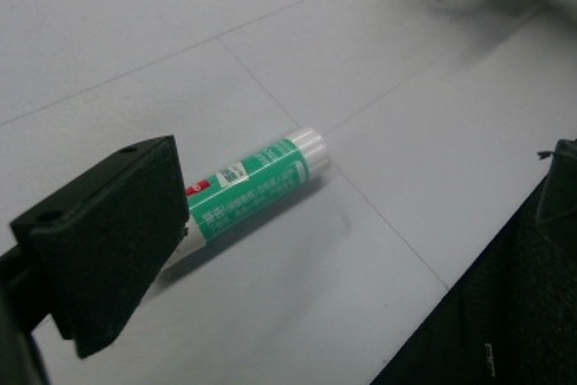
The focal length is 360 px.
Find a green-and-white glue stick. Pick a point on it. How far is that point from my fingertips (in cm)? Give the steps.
Where the fingertips would meet: pixel (354, 168), depth ≈ 10.8 cm
Green-and-white glue stick: pixel (228, 196), depth ≈ 15.6 cm
Forward = object depth - fingertip depth = 15.6 - 10.8 = 4.8 cm
Right of the fingertips ≈ -5.2 cm
Down from the fingertips ≈ 1.0 cm
Distance = √(forward² + right² + down²) = √(4.8² + (-5.2)² + 1.0²) = 7.1 cm
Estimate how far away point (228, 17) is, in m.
0.23
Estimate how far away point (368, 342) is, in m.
0.17
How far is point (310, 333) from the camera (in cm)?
16.1
